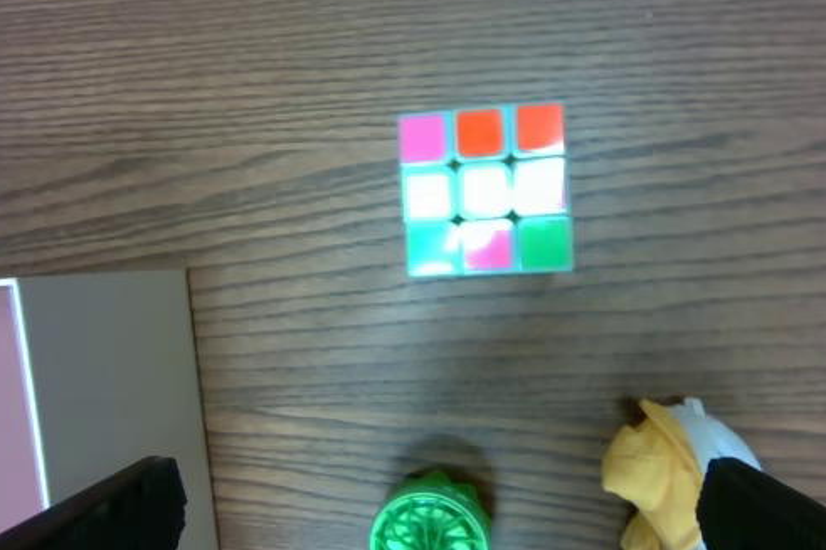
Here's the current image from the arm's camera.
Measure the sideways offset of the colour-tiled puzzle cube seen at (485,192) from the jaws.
Right by 0.7 in
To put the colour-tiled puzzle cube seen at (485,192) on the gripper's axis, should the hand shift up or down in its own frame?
Up
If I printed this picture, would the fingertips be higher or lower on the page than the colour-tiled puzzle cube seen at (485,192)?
Lower
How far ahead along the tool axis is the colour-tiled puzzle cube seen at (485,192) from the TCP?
~4.1 in
